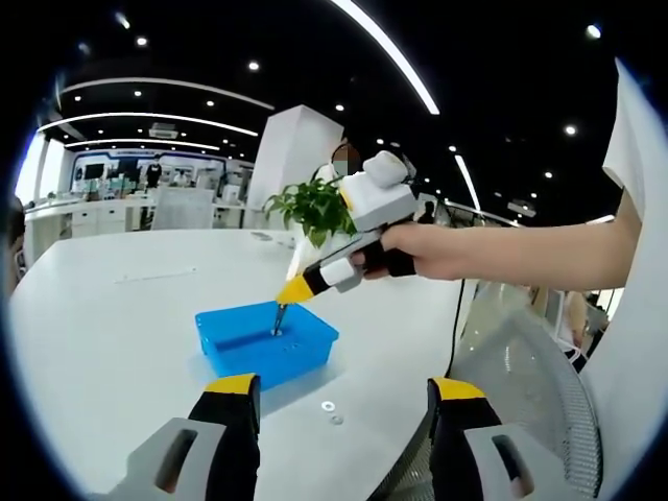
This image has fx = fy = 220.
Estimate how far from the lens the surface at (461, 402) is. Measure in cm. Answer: 7 cm
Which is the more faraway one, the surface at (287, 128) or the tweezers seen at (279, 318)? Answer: the surface at (287, 128)
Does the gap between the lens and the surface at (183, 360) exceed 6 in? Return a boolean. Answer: true
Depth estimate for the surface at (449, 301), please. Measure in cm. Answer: 74 cm
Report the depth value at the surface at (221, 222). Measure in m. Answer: 3.42 m
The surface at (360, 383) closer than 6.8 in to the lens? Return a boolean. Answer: false
